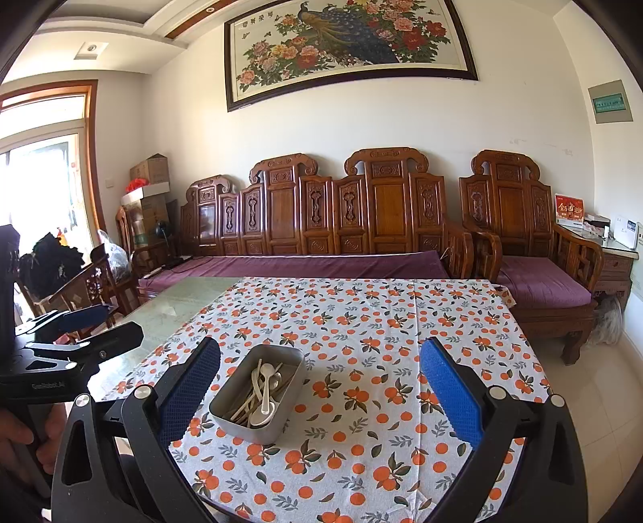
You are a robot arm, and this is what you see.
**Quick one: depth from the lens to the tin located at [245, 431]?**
12.4 inches.

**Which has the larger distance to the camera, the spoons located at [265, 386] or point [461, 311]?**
Point [461, 311].

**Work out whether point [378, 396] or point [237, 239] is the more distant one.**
Point [237, 239].

